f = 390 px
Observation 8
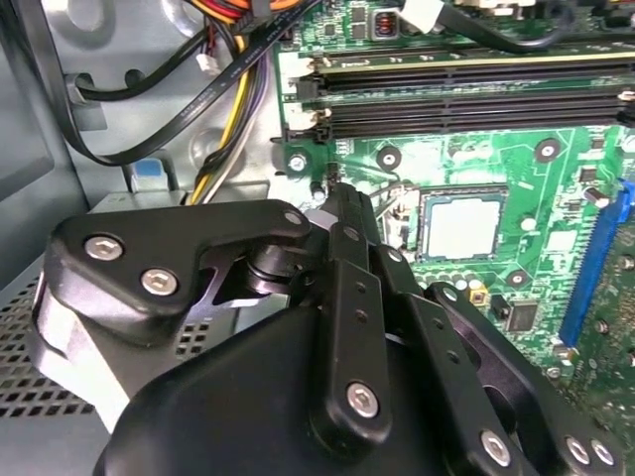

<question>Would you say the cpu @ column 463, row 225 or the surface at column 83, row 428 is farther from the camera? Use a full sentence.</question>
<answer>Of the cpu @ column 463, row 225 and the surface at column 83, row 428, the one with the larger depth is the cpu @ column 463, row 225.</answer>
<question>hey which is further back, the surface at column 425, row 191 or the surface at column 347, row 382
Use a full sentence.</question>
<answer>In terms of distance to the camera, between the surface at column 425, row 191 and the surface at column 347, row 382 the larger belongs to the surface at column 425, row 191.</answer>
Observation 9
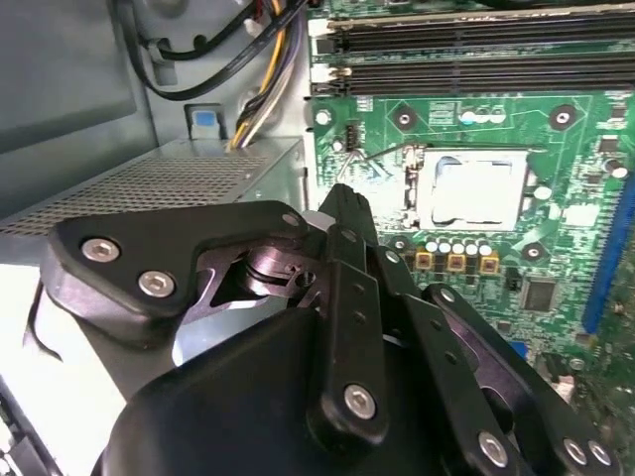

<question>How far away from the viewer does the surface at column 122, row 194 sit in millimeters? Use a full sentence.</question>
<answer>From where the picture was taken, the surface at column 122, row 194 is about 169 mm away.</answer>
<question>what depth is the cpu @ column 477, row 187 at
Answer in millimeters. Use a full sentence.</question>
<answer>The scene depth at the cpu @ column 477, row 187 is 208 mm.</answer>
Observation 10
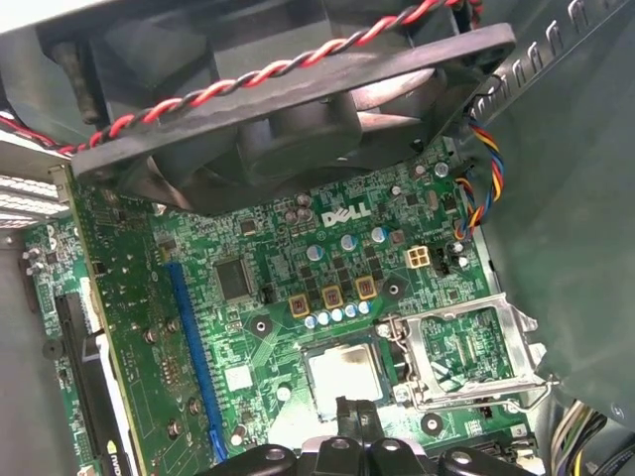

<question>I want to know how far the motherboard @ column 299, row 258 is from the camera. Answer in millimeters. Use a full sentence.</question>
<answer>Relative to the camera, the motherboard @ column 299, row 258 sits at a depth of 216 mm.</answer>
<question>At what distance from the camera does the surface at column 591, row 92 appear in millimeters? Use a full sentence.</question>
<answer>Looking through the camera, the surface at column 591, row 92 is about 113 mm away.</answer>
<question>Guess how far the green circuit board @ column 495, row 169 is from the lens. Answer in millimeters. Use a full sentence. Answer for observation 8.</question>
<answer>The green circuit board @ column 495, row 169 has a depth from the camera of 189 mm.</answer>
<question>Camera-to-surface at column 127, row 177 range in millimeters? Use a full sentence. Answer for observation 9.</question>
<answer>From the lens, the surface at column 127, row 177 is about 188 mm away.</answer>
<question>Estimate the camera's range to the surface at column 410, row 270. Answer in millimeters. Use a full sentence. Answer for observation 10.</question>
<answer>The surface at column 410, row 270 is at a depth of 214 mm.</answer>
